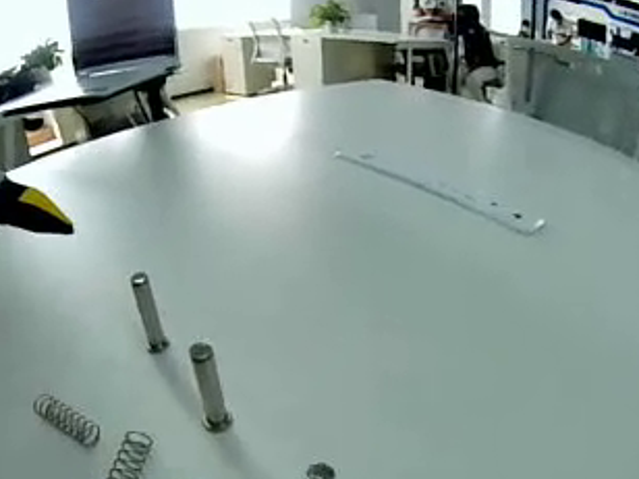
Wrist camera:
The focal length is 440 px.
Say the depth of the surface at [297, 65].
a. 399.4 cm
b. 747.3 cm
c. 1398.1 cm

a

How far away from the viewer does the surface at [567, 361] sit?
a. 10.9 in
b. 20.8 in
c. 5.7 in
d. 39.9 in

a

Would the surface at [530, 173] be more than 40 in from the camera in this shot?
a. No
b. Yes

a

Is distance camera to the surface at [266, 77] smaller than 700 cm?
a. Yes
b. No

a

